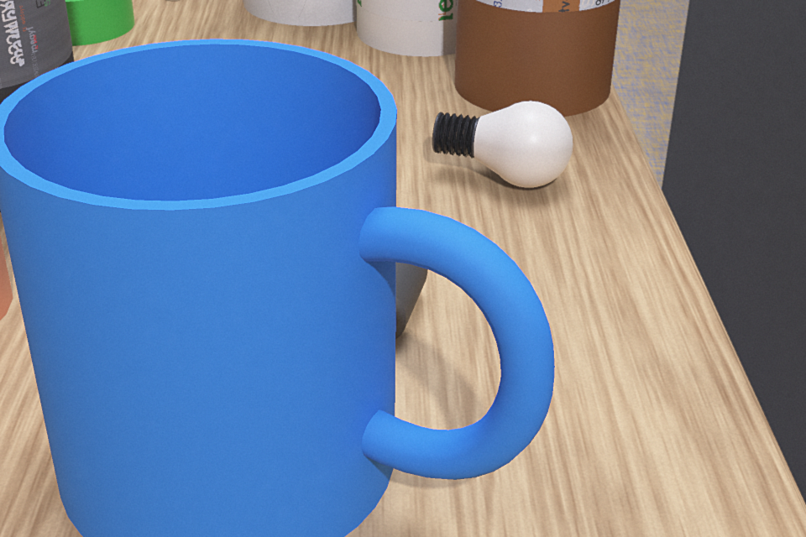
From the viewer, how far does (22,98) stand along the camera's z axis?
217 mm

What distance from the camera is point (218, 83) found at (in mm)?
246

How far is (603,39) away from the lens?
406 millimetres

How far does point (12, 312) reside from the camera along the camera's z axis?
0.30m

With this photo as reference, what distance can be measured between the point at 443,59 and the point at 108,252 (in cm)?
29.3

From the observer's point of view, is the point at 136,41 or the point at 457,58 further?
the point at 136,41

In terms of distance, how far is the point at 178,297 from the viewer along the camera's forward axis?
190 mm

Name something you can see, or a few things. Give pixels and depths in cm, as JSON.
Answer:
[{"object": "bulb", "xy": [510, 142], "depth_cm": 35.1}]

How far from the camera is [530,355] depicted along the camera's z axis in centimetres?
19.8

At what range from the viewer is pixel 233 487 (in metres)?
0.21

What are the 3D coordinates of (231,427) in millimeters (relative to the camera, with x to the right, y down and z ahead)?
(-31, 29, 206)

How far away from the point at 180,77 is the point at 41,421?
0.09 m

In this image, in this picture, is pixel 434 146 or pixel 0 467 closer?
pixel 0 467

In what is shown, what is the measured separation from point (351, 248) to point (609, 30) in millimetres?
237

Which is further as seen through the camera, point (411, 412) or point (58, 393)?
point (411, 412)

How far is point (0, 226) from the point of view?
1.126 ft

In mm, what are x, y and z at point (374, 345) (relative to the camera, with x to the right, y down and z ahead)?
(-6, 15, 220)

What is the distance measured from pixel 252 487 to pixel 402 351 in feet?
0.28
